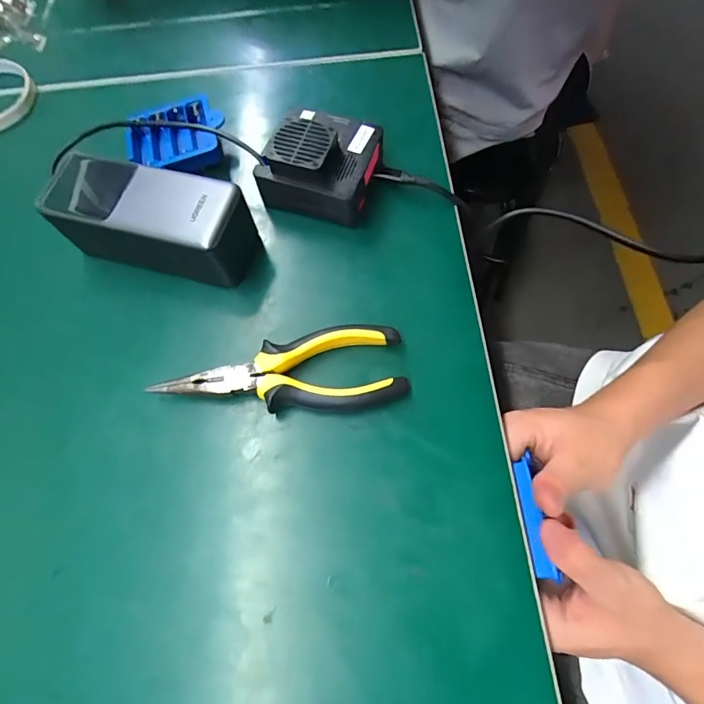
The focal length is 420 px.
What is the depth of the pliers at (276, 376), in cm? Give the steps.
Edges: (155, 384), (400, 342)
Actual span across the view ≈ 15.5 cm
Span in pixels = sqrt((400 - 155)^2 + (384 - 342)^2) = 249 px
Depth = focal length * actual span / span in pixels = 420 * 15.5 / 249 = 26.1 cm
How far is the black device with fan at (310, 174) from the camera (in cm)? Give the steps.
Edges: (262, 151), (372, 177)
Actual span across the view ≈ 8.3 cm
Span in pixels = sqrt((372 - 262)^2 + (177 - 151)^2) = 113 px
Depth = focal length * actual span / span in pixels = 420 * 8.3 / 113 = 30.8 cm
